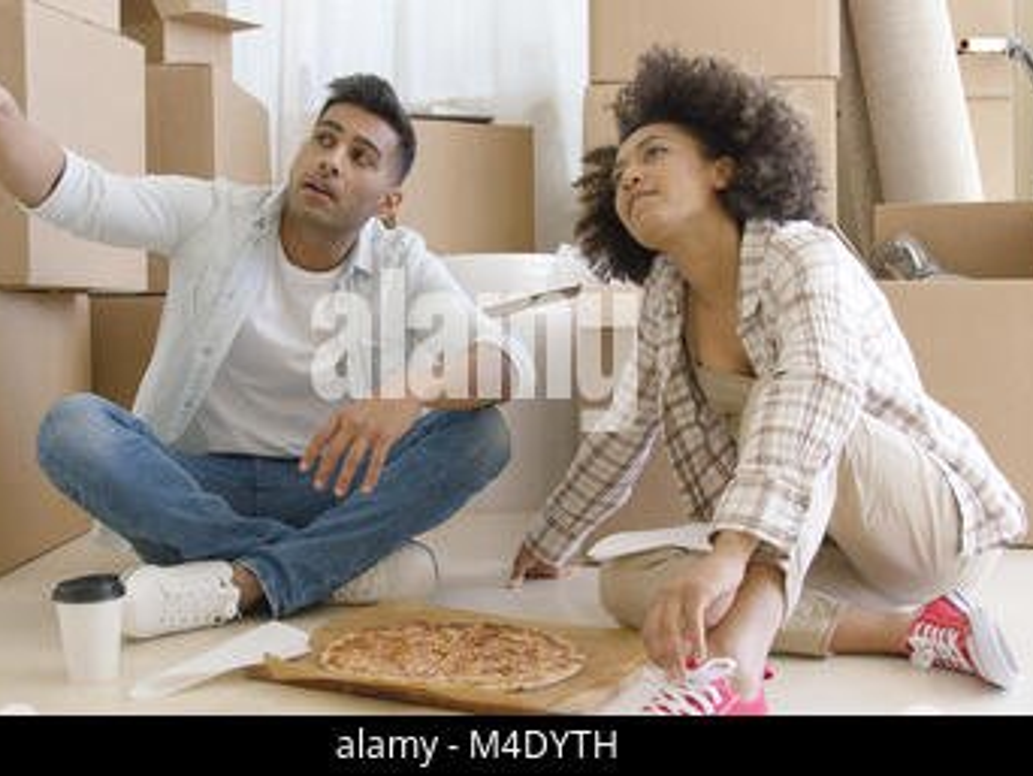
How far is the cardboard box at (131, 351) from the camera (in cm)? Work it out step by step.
Opposite edges: (129, 295), (129, 408)
Real size: about 21.5 cm
Size in the image = 408 - 295 = 113 px
Focal length: about 1160 px
Distance from the camera = focal length * real size / size in the image = 1160 * 21.5 / 113 = 220.7 cm
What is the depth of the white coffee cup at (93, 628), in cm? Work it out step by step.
Opposite edges: (88, 573), (88, 683)
Real size: about 11.5 cm
Size in the image = 683 - 573 = 110 px
Distance from the camera = focal length * real size / size in the image = 1160 * 11.5 / 110 = 121.3 cm
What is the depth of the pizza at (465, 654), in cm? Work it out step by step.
Opposite edges: (326, 642), (583, 664)
Real size: about 27.6 cm
Size in the image = sqrt((583 - 326)^2 + (664 - 642)^2) = 258 px
Distance from the camera = focal length * real size / size in the image = 1160 * 27.6 / 258 = 124.1 cm
